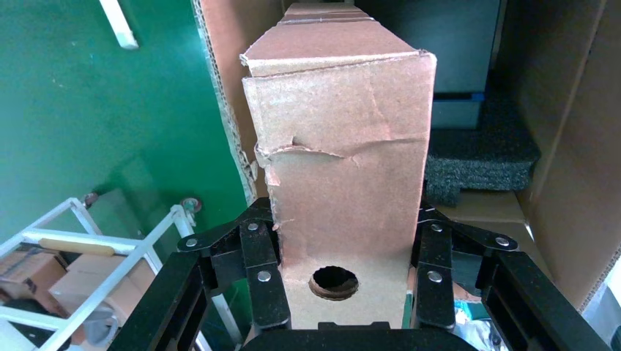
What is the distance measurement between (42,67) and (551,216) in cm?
183.9

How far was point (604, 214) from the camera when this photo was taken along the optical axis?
0.241 m

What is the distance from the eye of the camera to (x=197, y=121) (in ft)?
4.355

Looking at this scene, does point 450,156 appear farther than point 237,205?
No

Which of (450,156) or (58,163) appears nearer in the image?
(450,156)

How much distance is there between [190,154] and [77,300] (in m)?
0.705

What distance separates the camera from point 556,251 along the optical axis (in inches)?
12.39

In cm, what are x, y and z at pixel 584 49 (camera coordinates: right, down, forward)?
(24.5, -11.7, 28.4)

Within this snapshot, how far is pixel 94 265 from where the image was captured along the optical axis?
1.273 m

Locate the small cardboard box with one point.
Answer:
[340, 168]

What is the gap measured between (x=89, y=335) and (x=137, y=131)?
0.850 metres

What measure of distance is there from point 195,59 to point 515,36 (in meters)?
1.023

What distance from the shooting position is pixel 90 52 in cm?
125.0

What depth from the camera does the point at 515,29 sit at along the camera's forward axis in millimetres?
458

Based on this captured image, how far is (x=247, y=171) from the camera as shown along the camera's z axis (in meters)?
0.272

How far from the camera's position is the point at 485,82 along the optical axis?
40.5 centimetres

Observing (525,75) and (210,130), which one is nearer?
(525,75)

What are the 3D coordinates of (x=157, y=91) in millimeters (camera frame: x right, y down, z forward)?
(-626, -357, 1288)
